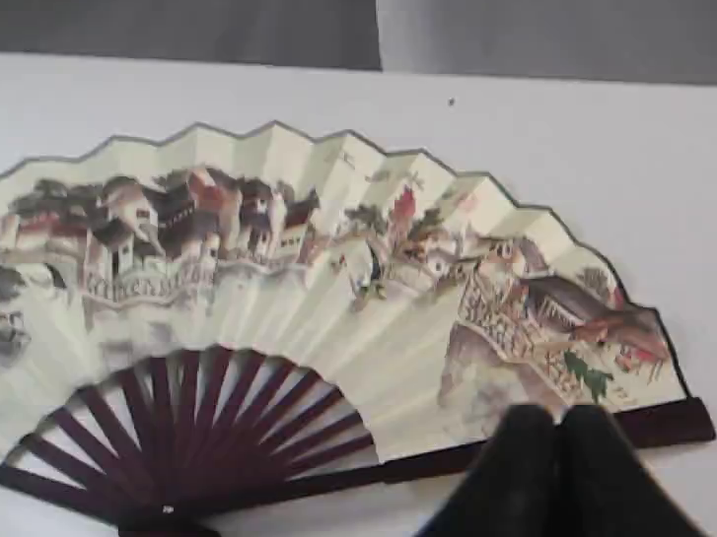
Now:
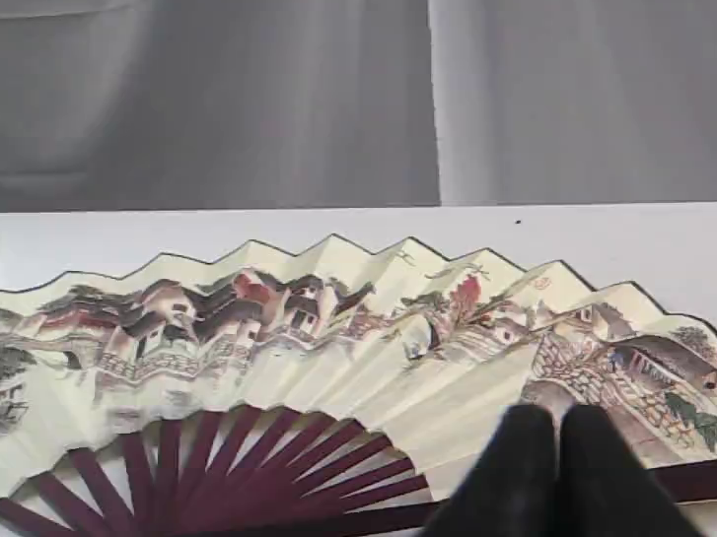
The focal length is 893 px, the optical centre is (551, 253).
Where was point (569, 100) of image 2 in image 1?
out of view
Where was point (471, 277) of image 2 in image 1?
[408, 189]
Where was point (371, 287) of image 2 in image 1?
[316, 198]
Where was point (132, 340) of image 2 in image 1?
[105, 250]
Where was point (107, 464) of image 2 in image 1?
[109, 395]
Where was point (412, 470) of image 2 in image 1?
[361, 426]
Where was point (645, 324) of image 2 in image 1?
[557, 256]
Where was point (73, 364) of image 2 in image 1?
[58, 281]
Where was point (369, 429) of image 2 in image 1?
[324, 378]
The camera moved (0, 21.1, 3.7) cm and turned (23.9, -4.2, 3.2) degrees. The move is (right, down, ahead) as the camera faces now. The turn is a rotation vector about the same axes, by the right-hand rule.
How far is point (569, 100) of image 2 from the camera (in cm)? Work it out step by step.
In image 1: out of view, so can't triangulate
Estimated depth ≈ 142.6 cm
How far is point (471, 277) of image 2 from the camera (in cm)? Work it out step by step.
In image 1: (408, 189)
Lens distortion: small
Corrected for the turn = (408, 189) rotated by (-23.9, 4.2, -3.2) degrees = (476, 580)
Parallax in y = 580 - 277 = 303 px
Pixels from centre = 580 - 253 = 327 px
Depth = (focal length · move down - pixels from centre · move ahead) / parallax = (893 · 21.1 - 327 · 3.7) / 303 = (18842.3 - 1209.9) / 303 = 17632.4 / 303 = 58.2 cm
